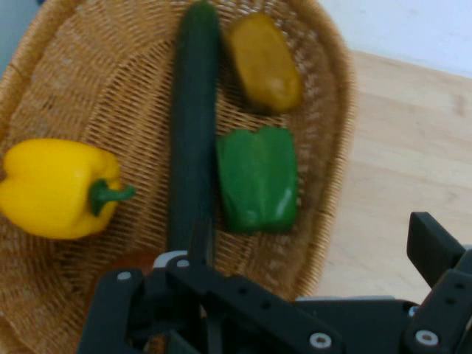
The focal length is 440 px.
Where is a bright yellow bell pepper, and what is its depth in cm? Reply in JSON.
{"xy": [55, 187], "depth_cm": 31.9}
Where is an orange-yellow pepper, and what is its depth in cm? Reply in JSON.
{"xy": [264, 63], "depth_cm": 38.2}
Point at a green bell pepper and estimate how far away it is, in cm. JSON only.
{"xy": [258, 181], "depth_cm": 33.4}
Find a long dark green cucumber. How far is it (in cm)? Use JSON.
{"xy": [193, 126], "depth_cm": 36.5}
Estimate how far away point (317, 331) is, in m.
0.10
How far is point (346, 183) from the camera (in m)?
0.41
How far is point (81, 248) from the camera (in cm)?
37.4
